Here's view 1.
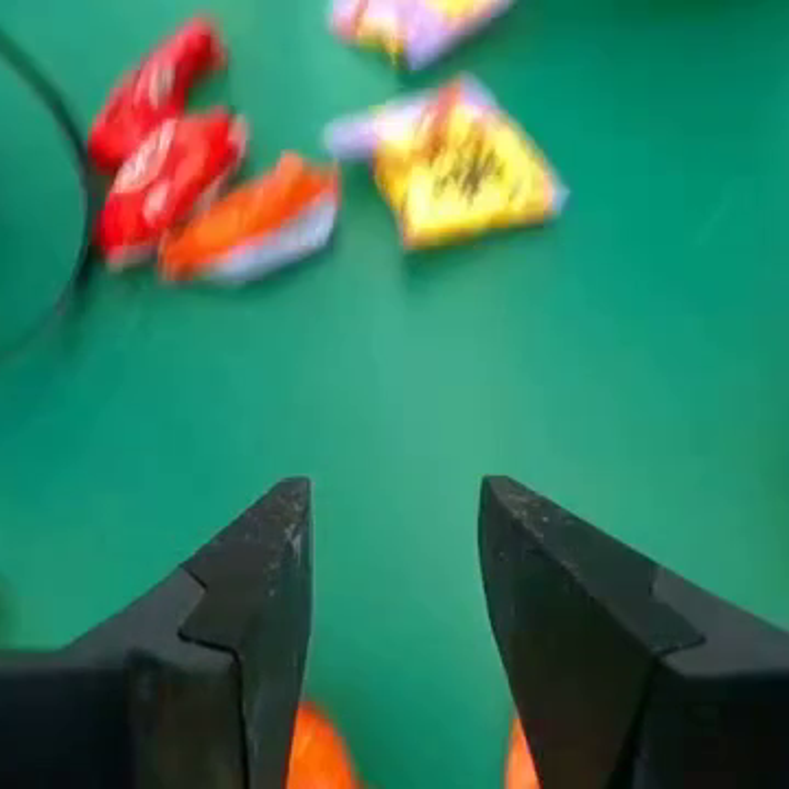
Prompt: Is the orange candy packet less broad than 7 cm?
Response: yes

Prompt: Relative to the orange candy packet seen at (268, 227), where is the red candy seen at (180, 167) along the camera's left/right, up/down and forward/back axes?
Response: left: 3.7 cm, up: 2.8 cm and forward: 2.0 cm

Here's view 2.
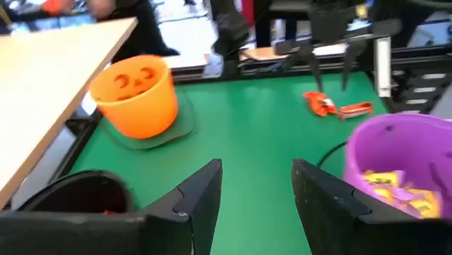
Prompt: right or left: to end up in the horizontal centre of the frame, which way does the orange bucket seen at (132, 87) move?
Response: right

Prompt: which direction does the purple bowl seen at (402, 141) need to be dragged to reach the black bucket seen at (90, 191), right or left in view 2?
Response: left

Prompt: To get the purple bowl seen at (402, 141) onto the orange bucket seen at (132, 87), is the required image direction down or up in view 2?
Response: up

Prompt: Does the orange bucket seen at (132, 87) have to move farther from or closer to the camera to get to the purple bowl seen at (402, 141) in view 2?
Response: closer

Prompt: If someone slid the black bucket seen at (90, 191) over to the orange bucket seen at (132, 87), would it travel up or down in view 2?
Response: up

